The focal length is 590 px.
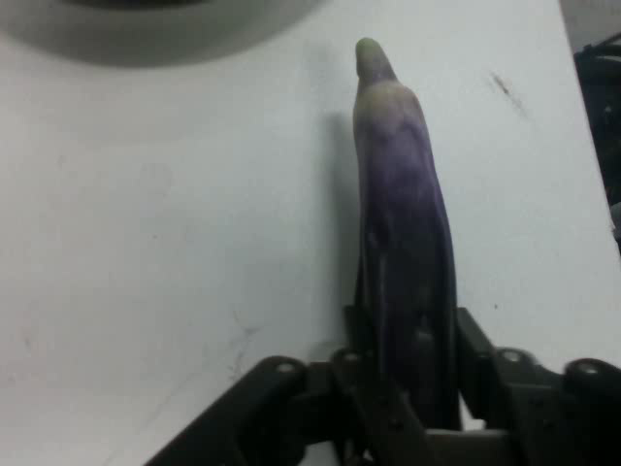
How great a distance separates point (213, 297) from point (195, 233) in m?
0.027

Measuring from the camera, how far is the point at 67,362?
0.221 m

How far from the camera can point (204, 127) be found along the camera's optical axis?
0.789 ft

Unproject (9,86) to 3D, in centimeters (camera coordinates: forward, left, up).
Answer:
(23.9, 12.2, 5.9)

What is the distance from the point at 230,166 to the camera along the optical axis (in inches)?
9.37

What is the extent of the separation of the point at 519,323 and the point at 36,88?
0.215m

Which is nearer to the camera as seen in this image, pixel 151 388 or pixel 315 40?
pixel 151 388

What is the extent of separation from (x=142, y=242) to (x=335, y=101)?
0.320 feet

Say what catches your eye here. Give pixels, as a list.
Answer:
- eggplant (404, 233)

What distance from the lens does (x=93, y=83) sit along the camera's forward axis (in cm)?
24.1

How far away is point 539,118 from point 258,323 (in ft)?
0.478

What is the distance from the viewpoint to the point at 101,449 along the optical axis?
21.6 cm

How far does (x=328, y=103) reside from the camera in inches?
9.67

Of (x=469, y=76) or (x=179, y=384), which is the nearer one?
(x=179, y=384)

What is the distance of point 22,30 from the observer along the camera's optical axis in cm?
24.3

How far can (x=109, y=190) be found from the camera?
0.766 ft

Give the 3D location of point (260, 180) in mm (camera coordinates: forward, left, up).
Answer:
(238, 21, 21)
